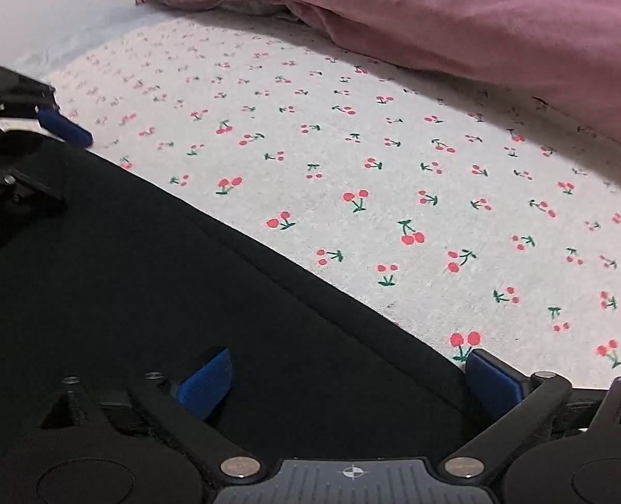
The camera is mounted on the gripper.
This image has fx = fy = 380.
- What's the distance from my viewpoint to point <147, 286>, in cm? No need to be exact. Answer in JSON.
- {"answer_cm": 15}
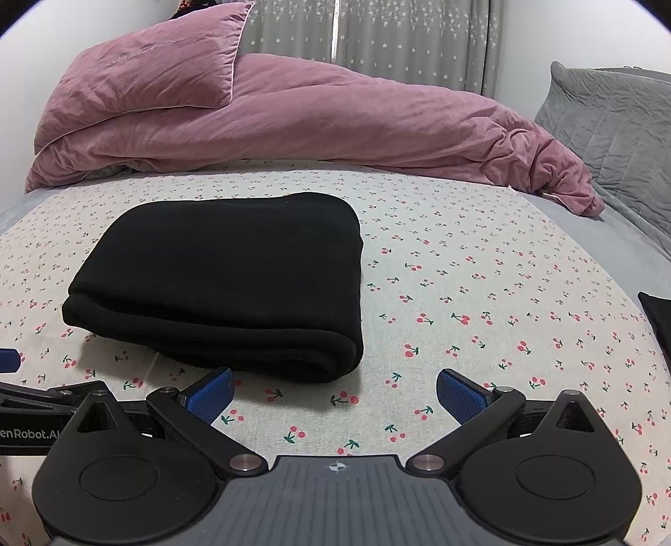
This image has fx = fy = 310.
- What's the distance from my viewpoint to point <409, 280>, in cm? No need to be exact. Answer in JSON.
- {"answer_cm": 31}
